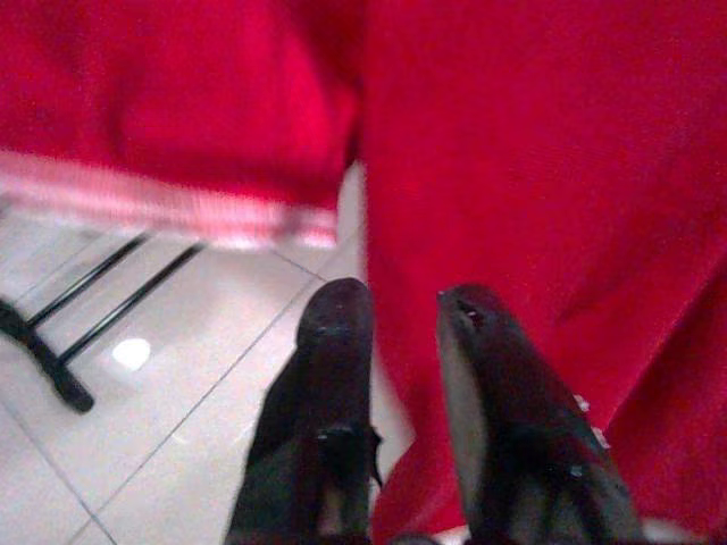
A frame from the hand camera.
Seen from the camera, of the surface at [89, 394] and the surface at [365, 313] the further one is the surface at [89, 394].
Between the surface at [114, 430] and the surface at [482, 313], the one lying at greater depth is the surface at [114, 430].
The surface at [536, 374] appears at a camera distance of 7 centimetres.
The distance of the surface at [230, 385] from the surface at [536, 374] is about 78 centimetres.
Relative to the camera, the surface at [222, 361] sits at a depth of 81 centimetres.
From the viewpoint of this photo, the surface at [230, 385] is 78 centimetres away.
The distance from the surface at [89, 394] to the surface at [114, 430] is 9 centimetres.
